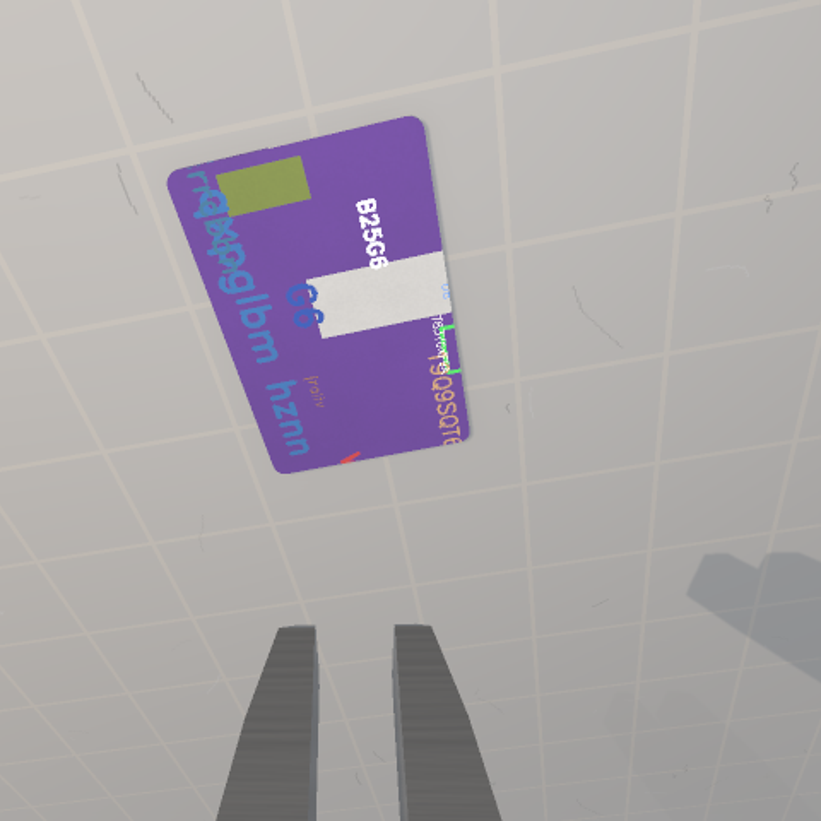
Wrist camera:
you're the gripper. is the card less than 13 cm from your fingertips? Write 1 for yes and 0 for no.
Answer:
1
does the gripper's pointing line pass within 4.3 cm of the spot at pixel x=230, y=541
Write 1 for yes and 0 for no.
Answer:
0
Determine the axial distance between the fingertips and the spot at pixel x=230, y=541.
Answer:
7.7 cm.
